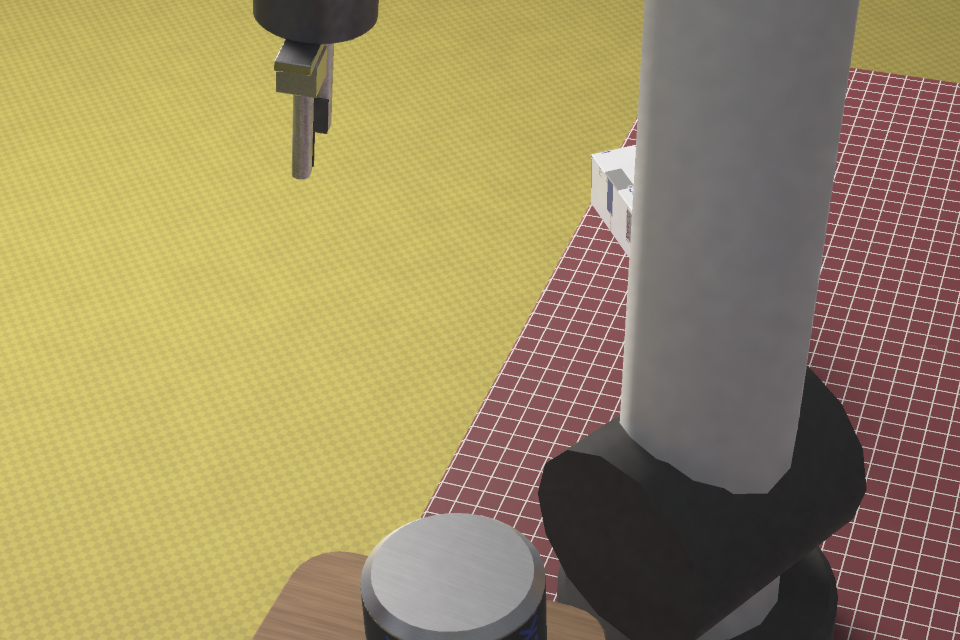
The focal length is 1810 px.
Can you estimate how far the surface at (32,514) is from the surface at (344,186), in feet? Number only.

2.7

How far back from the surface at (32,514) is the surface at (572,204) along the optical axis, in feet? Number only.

1.7

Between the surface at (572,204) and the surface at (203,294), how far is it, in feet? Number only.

2.0

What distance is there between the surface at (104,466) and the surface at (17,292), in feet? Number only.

1.4

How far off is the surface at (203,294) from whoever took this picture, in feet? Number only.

8.9

